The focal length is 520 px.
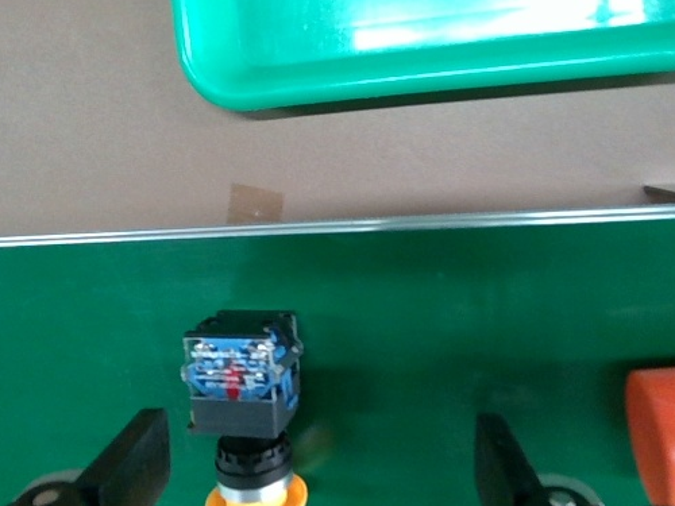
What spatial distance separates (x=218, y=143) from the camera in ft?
0.884

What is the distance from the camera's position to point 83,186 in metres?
0.294

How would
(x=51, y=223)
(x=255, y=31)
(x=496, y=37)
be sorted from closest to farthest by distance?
(x=496, y=37), (x=255, y=31), (x=51, y=223)

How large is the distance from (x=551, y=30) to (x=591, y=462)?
0.583 feet

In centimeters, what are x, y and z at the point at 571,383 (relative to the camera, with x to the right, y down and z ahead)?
(8.4, 4.7, 18.5)

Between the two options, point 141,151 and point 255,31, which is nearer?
point 255,31

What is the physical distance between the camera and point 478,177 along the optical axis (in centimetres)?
24.3

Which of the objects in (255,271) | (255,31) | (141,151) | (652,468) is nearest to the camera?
(652,468)

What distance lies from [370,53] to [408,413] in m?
0.160

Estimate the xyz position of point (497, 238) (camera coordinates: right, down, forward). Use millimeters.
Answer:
(56, -5, 180)

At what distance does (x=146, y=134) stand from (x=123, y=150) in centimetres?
1.7

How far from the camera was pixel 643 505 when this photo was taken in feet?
0.619

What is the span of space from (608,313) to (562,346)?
0.019 meters

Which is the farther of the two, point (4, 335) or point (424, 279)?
point (4, 335)

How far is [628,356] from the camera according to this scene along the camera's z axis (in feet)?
0.586

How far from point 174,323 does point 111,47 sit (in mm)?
155

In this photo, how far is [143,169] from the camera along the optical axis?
11.13 inches

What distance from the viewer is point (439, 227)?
184 millimetres

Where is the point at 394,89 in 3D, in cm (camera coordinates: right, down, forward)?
(2.5, -7.0, 22.1)

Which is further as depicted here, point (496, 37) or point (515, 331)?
point (496, 37)

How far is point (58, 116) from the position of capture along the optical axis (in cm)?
28.8

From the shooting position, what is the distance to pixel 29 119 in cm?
29.2

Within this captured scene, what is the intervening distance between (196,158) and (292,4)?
9.1 centimetres
